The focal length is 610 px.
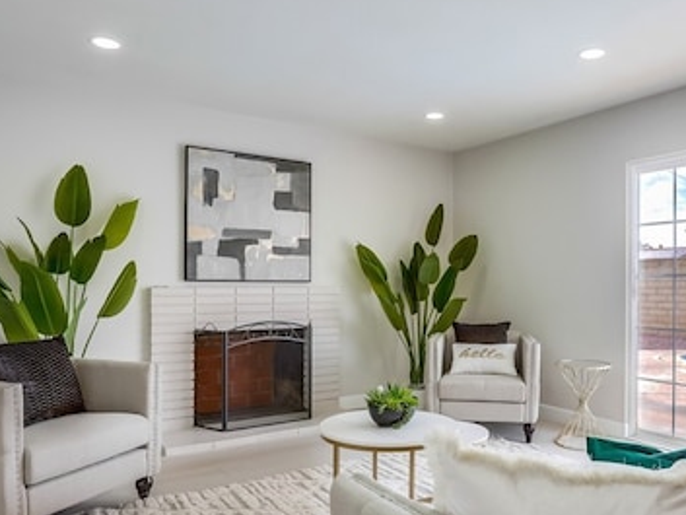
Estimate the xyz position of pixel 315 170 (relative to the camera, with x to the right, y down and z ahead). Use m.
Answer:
(-0.20, -0.72, 5.18)

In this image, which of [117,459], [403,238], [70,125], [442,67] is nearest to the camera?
[117,459]

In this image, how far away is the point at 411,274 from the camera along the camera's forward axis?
5.24 meters

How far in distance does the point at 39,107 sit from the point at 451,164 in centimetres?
339

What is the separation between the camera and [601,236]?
14.2 feet

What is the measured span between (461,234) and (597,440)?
4.61 meters

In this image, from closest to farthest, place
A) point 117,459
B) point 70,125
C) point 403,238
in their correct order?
point 117,459 < point 70,125 < point 403,238

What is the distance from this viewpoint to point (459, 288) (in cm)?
572

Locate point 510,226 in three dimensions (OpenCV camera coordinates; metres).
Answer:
(1.45, -0.27, 5.16)

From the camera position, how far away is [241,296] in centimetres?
477

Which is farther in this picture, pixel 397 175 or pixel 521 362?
pixel 397 175

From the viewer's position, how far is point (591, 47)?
127 inches

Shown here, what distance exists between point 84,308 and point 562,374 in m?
3.36

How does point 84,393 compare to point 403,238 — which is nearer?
point 84,393

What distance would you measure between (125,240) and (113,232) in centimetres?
26

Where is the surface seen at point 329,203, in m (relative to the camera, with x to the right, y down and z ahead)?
(-0.09, -0.45, 5.21)

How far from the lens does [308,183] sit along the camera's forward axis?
5099 millimetres

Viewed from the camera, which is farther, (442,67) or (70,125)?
(70,125)

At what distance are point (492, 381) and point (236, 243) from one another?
7.16ft

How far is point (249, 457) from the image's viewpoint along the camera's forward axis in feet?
12.9

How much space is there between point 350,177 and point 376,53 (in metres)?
1.90

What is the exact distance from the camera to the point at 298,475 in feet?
11.4

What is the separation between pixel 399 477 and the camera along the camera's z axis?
3359 millimetres
